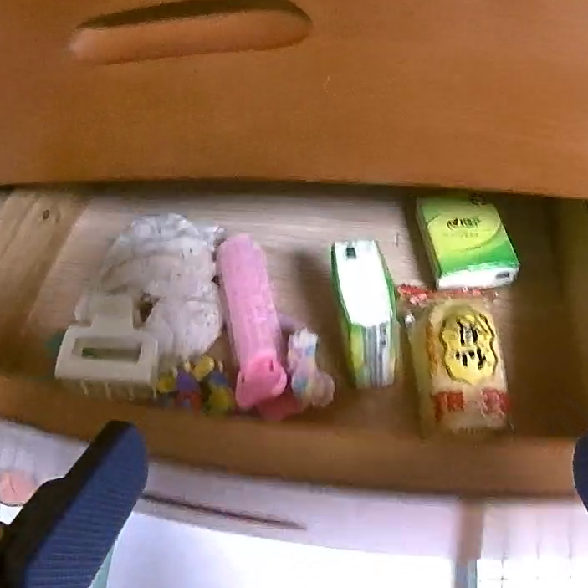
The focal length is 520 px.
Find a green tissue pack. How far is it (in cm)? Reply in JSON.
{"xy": [465, 242], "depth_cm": 28.5}
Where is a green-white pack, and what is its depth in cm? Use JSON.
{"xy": [365, 321], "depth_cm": 20.9}
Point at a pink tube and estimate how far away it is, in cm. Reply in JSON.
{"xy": [247, 321], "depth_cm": 24.9}
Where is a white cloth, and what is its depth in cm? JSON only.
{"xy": [172, 271], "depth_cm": 26.3}
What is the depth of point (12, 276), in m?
0.278
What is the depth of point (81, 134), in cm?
20.1
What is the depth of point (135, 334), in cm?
24.6
